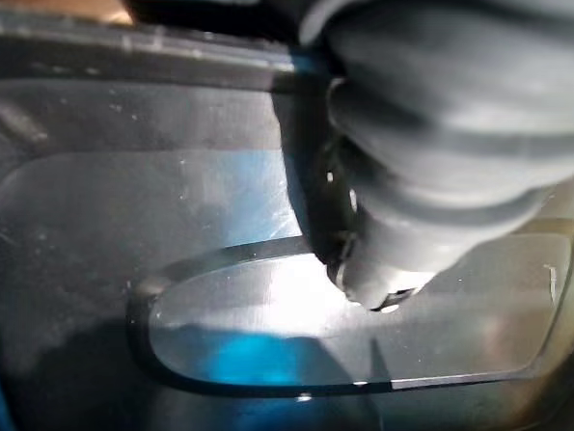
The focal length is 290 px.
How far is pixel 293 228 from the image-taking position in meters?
0.103

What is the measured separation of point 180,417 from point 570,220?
0.179 meters

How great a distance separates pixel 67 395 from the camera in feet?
0.369

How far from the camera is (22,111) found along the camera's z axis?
85mm

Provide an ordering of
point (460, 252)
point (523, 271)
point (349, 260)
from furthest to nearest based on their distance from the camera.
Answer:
point (523, 271) > point (349, 260) > point (460, 252)

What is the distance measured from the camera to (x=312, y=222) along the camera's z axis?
4.01 inches

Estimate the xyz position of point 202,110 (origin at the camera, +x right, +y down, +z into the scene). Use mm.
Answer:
(-23, -29, 84)

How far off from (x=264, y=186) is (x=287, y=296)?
1.74 inches

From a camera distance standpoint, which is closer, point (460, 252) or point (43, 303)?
point (460, 252)

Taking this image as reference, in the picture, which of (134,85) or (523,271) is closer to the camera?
(134,85)

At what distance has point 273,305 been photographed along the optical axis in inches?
4.43

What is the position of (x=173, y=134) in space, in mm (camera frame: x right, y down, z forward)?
(-33, -23, 88)

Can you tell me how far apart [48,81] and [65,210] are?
40 millimetres

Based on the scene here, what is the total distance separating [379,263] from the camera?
2.84 inches

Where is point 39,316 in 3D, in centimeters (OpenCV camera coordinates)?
(-8.8, 3.6, 10.7)

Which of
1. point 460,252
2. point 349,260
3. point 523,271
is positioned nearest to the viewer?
point 460,252

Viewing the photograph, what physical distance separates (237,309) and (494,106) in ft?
0.330

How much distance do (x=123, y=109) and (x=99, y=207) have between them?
35 millimetres

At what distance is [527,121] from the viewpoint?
4.3 cm

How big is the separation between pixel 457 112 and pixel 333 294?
0.079 meters

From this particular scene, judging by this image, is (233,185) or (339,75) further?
(233,185)

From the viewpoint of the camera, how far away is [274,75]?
0.068m

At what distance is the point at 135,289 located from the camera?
109mm
